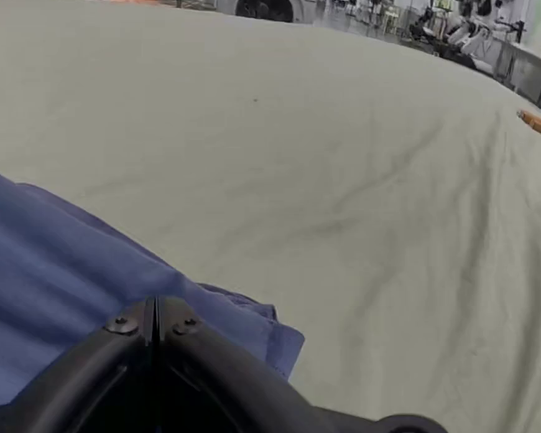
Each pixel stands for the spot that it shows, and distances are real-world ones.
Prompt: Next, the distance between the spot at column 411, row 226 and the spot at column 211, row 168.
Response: 14.6 cm

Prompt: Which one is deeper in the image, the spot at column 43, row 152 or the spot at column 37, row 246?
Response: the spot at column 43, row 152

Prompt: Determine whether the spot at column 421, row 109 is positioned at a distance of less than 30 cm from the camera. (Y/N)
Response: N

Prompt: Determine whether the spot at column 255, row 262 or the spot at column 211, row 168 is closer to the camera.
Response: the spot at column 255, row 262

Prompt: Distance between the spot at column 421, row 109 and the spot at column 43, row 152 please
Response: 47.2 cm

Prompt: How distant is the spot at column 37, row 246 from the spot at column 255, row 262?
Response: 10.8 cm

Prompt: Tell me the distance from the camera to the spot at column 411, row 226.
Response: 24.3 cm

